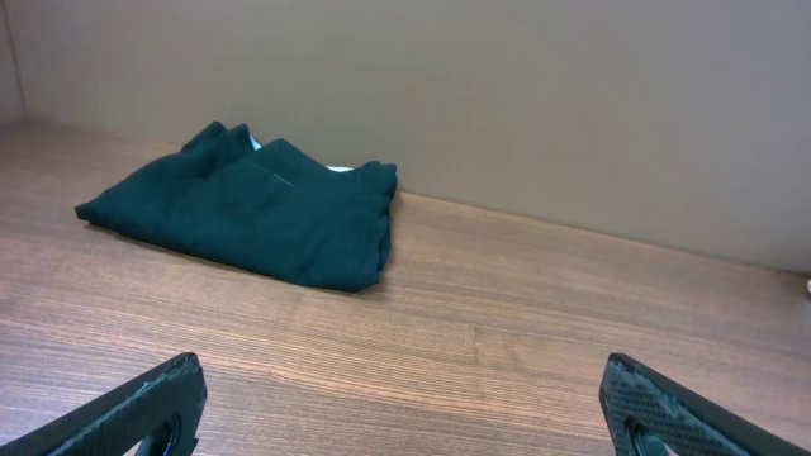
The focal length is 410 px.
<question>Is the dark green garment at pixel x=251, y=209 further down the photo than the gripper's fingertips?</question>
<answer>no</answer>
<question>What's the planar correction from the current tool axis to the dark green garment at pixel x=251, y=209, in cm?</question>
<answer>left: 16.3; down: 9.9</answer>
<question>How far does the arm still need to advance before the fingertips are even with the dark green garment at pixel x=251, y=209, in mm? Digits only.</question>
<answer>325</answer>
